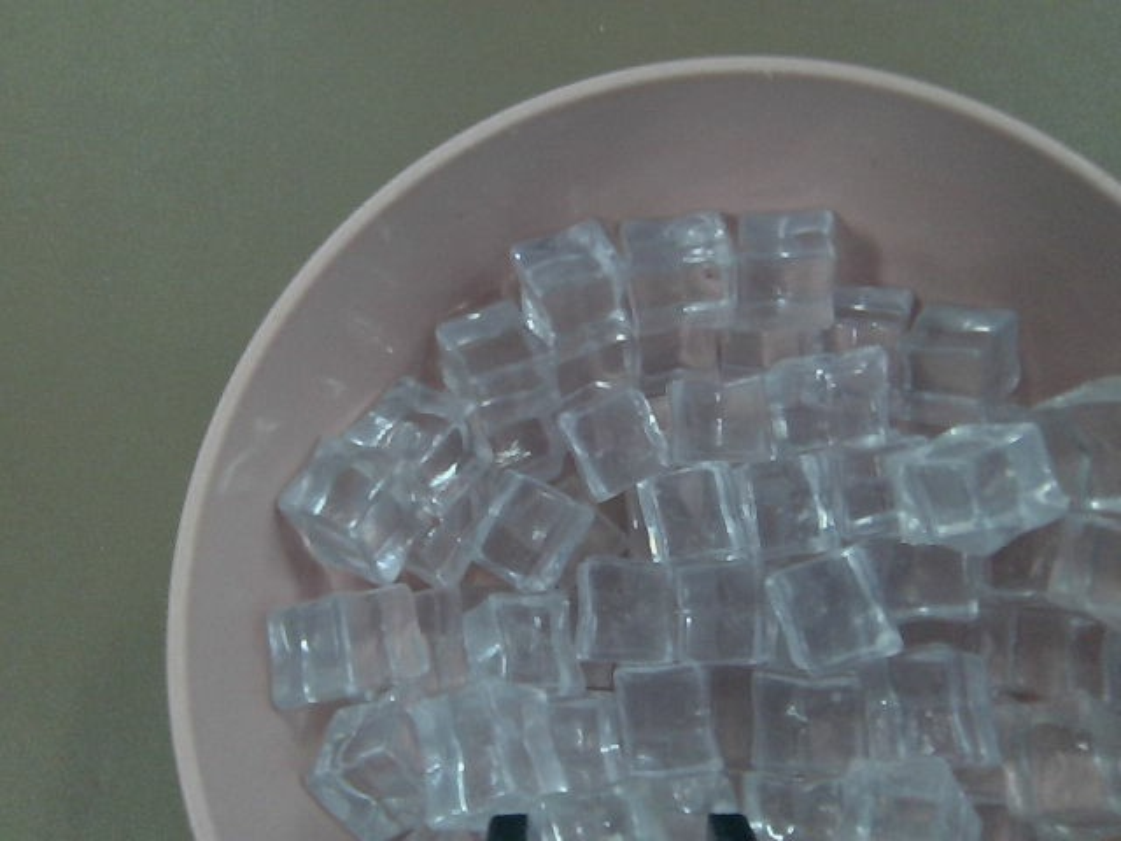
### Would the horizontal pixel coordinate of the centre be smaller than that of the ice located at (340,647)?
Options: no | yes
no

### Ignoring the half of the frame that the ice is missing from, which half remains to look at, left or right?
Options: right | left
left

